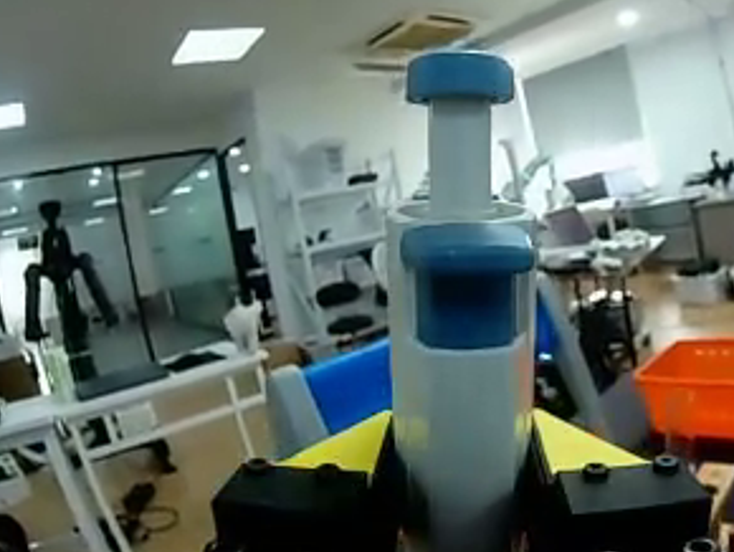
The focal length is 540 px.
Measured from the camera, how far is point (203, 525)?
2.133 meters

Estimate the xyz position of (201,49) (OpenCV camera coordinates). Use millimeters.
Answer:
(-1283, -1619, 3605)

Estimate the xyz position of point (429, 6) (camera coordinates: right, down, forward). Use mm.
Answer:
(411, -1987, 3606)

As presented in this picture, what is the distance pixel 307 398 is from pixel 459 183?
0.293 metres

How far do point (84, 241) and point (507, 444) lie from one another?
603.7 cm

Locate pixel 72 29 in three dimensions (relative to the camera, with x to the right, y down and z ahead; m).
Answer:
(-1.921, -1.442, 2.747)

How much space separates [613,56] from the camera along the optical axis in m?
4.933

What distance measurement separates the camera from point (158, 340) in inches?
220.19

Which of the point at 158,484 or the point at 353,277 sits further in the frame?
the point at 353,277

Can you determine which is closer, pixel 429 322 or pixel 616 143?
pixel 429 322

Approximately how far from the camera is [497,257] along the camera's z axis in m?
0.074

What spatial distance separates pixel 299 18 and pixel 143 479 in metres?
3.139

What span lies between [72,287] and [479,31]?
12.616ft

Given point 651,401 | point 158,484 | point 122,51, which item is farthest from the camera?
point 122,51

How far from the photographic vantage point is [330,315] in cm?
433.6

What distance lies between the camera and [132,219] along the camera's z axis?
18.116 feet

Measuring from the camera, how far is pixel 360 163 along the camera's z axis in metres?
5.399

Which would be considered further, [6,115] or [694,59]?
[694,59]

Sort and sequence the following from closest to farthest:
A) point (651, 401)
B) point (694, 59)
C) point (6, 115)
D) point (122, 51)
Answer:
1. point (651, 401)
2. point (122, 51)
3. point (6, 115)
4. point (694, 59)

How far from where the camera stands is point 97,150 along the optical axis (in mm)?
5278

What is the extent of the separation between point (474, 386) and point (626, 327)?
9.854 ft

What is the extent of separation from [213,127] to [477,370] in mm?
6366

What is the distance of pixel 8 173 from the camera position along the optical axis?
15.647ft
